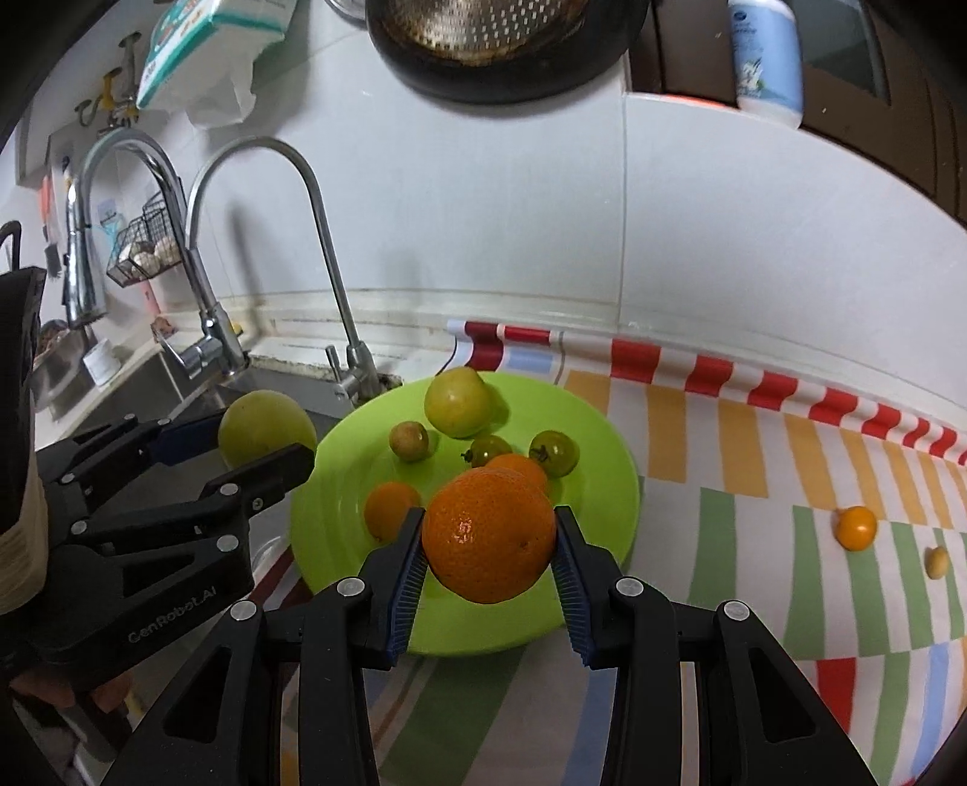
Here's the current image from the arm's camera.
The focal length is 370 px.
Question: With one ping from a sonar on the camera, would it pick up the echo off the yellow-green round fruit at (x=458, y=402) before the one off the large round orange at (x=488, y=535)?
Answer: no

Question: If this were one lens of a stereo pair, which would show the smaller disparity between left and right images: the large round orange at (x=488, y=535) or the yellow-green round fruit at (x=458, y=402)?
Answer: the yellow-green round fruit

Question: Which has less clearance from the photo's top edge, the yellow-green round fruit at (x=458, y=402) or the large round orange at (x=488, y=535)?
Answer: the yellow-green round fruit

